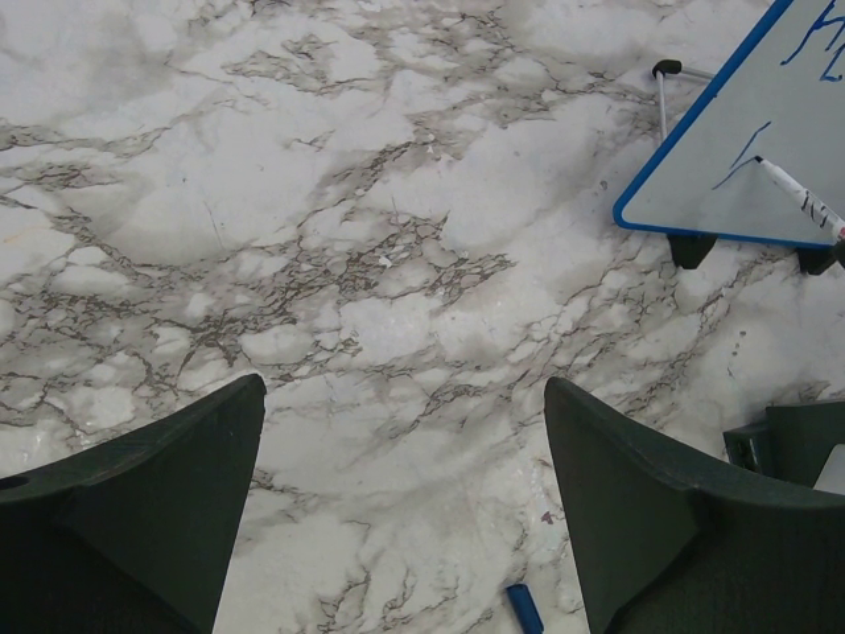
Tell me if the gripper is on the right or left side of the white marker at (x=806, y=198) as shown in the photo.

Left.

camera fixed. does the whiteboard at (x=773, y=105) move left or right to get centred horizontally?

Left.

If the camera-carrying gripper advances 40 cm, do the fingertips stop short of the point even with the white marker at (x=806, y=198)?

No.

